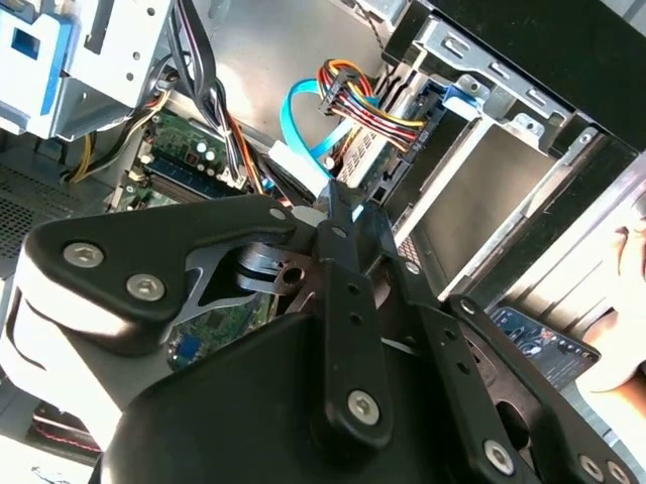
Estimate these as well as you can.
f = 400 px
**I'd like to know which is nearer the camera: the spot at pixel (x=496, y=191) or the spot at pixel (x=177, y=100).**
The spot at pixel (x=496, y=191).

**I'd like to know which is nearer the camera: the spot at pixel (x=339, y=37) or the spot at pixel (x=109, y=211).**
The spot at pixel (x=339, y=37).

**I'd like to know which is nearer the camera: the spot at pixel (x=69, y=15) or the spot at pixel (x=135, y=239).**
The spot at pixel (x=135, y=239).

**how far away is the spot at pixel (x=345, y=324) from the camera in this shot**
3.2 inches.

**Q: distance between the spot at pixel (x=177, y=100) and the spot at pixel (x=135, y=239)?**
11.5 inches.

